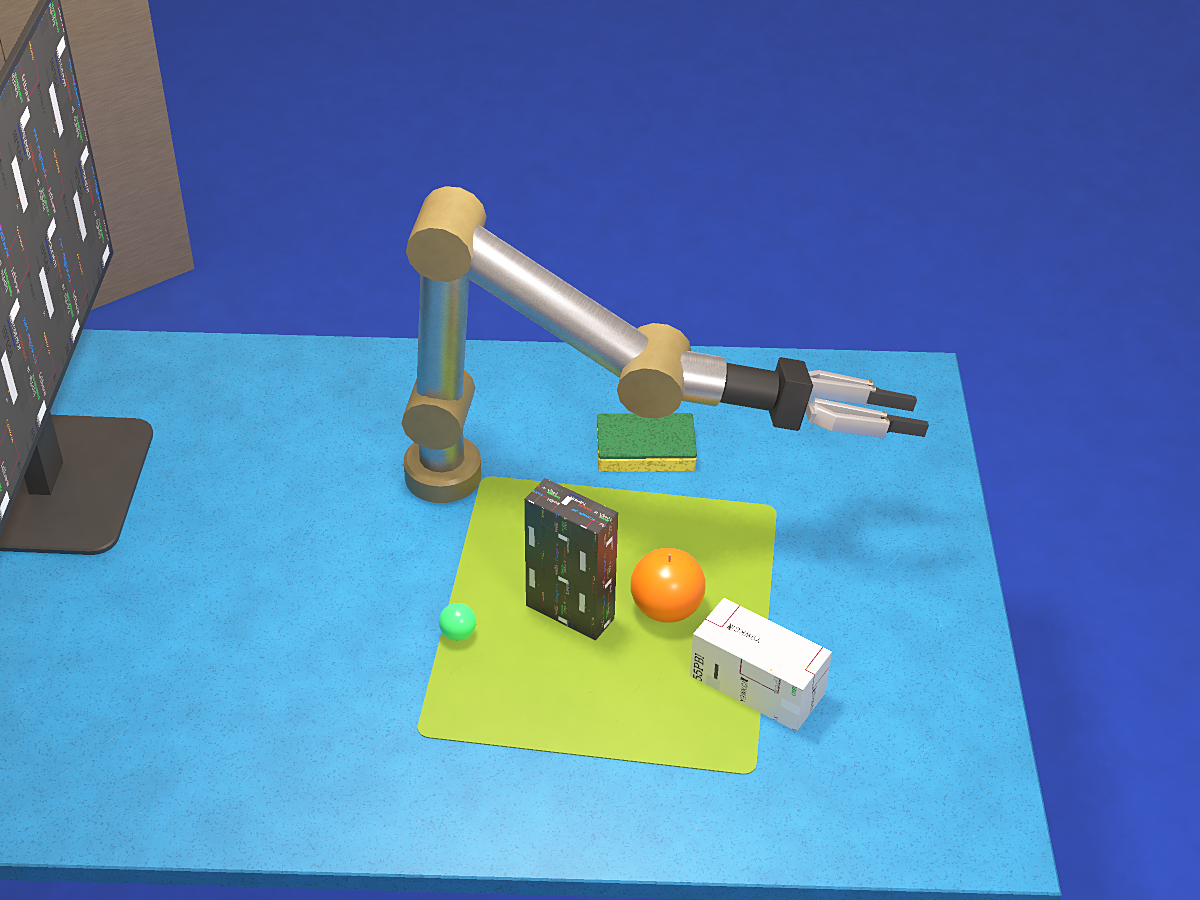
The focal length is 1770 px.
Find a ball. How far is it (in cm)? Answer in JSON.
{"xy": [457, 621], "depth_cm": 186.1}
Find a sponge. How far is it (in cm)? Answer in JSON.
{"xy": [646, 443], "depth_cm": 208.0}
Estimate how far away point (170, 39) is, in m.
4.01
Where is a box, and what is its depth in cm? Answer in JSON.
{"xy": [760, 663], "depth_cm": 178.4}
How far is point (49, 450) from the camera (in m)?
2.01
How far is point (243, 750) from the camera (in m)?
1.78
